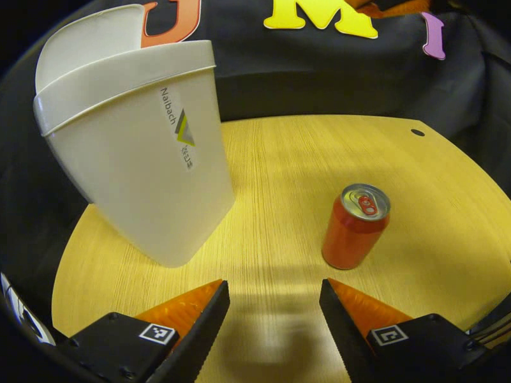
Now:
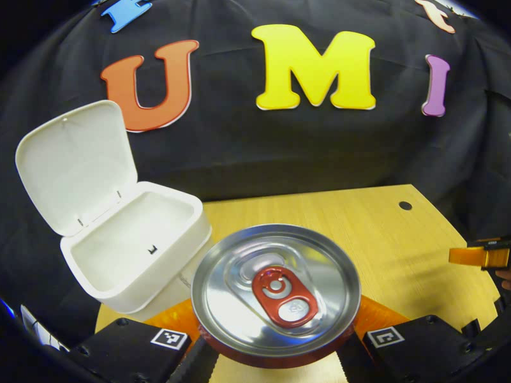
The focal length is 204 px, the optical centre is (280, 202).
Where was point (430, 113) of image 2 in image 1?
[431, 54]
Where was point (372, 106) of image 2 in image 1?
[374, 36]
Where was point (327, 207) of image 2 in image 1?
[337, 127]
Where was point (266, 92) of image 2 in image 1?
[273, 15]
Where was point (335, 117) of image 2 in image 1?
[339, 41]
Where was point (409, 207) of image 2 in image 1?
[421, 136]
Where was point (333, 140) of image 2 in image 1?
[340, 60]
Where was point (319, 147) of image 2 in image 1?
[326, 65]
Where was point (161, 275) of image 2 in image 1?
[146, 75]
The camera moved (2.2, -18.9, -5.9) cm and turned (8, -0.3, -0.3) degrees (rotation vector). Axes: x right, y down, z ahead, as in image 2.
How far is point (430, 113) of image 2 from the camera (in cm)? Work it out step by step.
Same point in image 1: (431, 54)
Lens distortion: too large to triangulate
Estimated depth ≈ 49.7 cm
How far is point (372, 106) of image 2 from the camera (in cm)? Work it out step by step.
Same point in image 1: (374, 36)
Lens distortion: too large to triangulate
Estimated depth ≈ 48.7 cm
